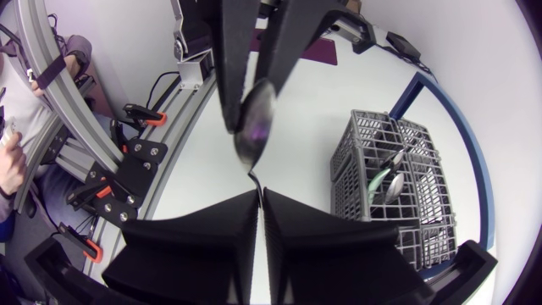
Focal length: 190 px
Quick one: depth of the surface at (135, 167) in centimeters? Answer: 23.0 centimeters
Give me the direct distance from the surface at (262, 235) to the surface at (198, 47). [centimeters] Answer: 36.9 centimeters
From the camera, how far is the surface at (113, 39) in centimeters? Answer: 73.7 centimeters
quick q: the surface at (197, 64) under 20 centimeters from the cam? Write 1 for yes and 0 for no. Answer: 0
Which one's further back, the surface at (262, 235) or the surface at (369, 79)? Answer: the surface at (369, 79)
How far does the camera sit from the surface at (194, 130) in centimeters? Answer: 37.4 centimeters
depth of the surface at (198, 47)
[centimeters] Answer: 34.8 centimeters
